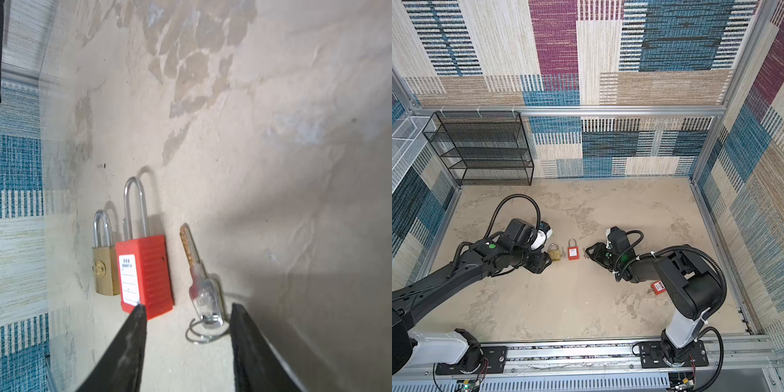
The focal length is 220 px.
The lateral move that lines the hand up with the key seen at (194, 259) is 0.5 centimetres to the right.
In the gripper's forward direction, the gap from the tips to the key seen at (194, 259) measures 3.5 centimetres.
